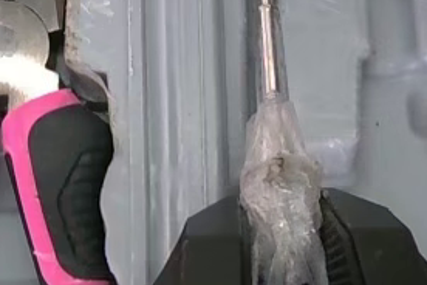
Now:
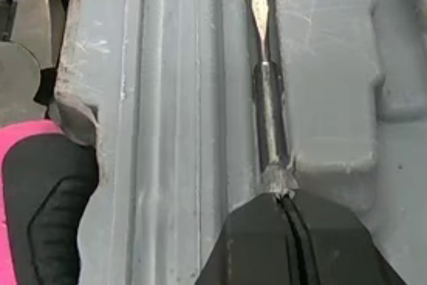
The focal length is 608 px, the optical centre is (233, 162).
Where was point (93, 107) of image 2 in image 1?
[102, 75]
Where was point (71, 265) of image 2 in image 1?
[97, 228]
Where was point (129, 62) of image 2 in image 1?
[133, 29]
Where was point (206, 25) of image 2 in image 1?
out of view
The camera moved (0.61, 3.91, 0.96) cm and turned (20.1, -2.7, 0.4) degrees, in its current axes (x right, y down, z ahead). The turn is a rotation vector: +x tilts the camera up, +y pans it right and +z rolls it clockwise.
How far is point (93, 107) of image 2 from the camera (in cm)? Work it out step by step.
Match in image 1: (102, 75)
Lens distortion: small
Corrected for the turn = (102, 75) rotated by (-20.1, 2.7, -0.4) degrees = (131, 291)
Shift in y = 291 - 107 = 184 px
Pixels from centre = 291 - 162 = 129 px
Depth = (focal length * move down - pixels from centre * move ahead) / shift = (608 * 3.91 - 129 * 0.96) / 184 = (2377.28 - 123.84) / 184 = 2253.44 / 184 = 12.2 cm
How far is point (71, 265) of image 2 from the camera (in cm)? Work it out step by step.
Match in image 1: (97, 228)
Lens distortion: small
Corrected for the turn = (97, 228) rotated by (-20.1, 2.7, -0.4) degrees = (115, 462)
Shift in y = 462 - 265 = 197 px
Pixels from centre = 462 - 162 = 300 px
Depth = (focal length * move down - pixels from centre * move ahead) / shift = (608 * 3.91 - 300 * 0.96) / 197 = (2377.28 - 288) / 197 = 2089.28 / 197 = 10.6 cm
